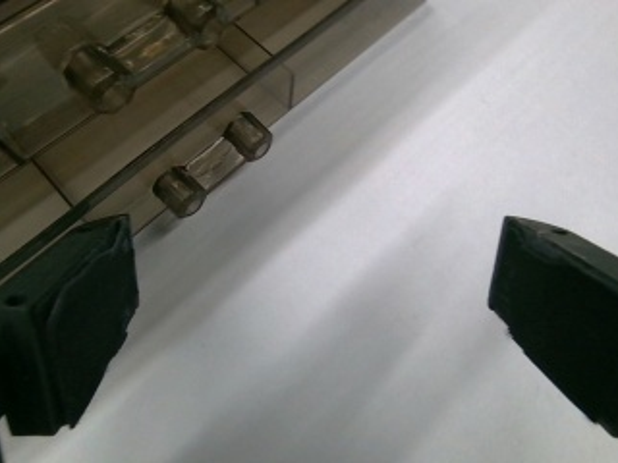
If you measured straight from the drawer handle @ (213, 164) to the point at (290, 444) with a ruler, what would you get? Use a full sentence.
The estimated distance from the point at (290, 444) to the drawer handle @ (213, 164) is 3.1 inches.
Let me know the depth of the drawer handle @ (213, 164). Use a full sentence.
The drawer handle @ (213, 164) has a depth from the camera of 4.7 inches.
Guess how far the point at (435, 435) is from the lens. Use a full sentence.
From where the picture was taken, the point at (435, 435) is about 4.6 inches away.
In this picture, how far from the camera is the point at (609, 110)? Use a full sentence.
From the lens, the point at (609, 110) is about 6.2 inches away.
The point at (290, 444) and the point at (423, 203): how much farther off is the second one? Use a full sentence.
Along the optical axis, the point at (423, 203) is offset behind the point at (290, 444) by 1.1 inches.
